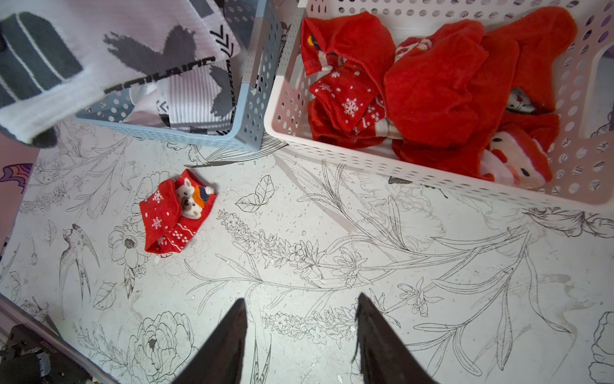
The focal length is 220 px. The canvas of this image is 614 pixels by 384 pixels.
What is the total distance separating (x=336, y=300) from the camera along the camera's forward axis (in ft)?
0.88

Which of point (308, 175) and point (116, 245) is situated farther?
point (116, 245)

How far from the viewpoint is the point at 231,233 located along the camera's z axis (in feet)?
1.04

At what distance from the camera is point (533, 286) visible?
221 mm

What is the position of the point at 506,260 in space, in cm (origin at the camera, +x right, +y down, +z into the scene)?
(21.9, 7.2, 23.0)

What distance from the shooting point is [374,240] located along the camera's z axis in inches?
10.51

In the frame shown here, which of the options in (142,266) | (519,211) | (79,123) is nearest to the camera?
(519,211)

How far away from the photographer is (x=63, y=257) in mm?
405

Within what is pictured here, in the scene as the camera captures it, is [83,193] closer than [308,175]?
No

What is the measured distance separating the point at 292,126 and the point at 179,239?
230mm

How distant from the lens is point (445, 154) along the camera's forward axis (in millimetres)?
221

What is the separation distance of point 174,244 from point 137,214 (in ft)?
0.36

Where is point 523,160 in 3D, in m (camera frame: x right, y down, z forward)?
(0.197, -0.022, 0.191)

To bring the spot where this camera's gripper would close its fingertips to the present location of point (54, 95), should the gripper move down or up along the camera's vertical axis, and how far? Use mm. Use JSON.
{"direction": "up", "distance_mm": 106}

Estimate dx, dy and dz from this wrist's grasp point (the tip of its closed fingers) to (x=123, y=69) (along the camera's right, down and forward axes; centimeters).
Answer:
(-12.8, -13.0, 5.9)

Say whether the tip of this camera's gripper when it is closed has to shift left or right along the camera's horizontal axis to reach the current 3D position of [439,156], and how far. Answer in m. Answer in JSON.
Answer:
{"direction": "right", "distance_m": 0.141}

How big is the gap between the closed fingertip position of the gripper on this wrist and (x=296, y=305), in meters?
0.21

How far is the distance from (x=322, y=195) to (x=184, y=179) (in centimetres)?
22.1

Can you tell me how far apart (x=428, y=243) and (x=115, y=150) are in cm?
54.1

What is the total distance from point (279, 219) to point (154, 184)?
0.779ft

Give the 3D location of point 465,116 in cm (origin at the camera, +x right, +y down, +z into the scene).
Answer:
(15.2, -6.2, 19.9)

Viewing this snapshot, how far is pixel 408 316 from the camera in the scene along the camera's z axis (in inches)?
9.69

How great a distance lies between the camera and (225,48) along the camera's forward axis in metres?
0.20

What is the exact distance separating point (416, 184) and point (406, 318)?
146mm

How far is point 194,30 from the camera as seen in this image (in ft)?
0.61

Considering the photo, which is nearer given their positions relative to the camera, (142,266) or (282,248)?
(282,248)

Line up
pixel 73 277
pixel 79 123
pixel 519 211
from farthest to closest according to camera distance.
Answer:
1. pixel 79 123
2. pixel 73 277
3. pixel 519 211
